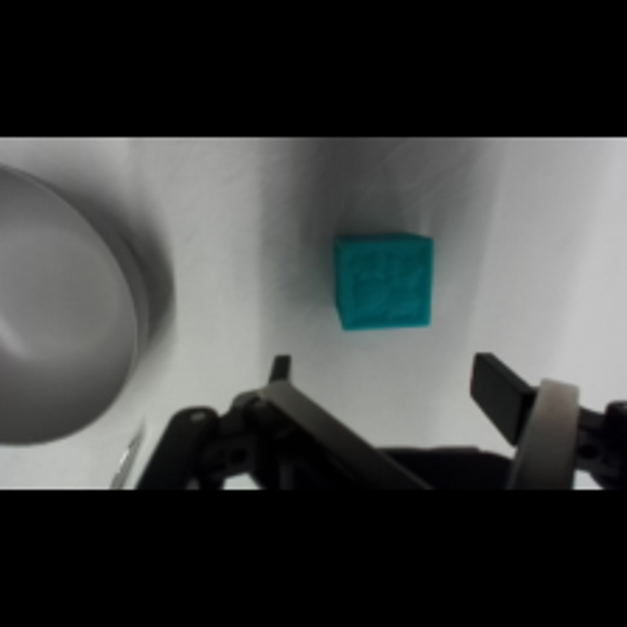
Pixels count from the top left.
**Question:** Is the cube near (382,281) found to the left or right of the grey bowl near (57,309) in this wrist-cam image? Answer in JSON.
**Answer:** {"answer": "right"}

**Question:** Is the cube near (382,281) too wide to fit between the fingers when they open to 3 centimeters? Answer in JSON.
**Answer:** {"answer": true}

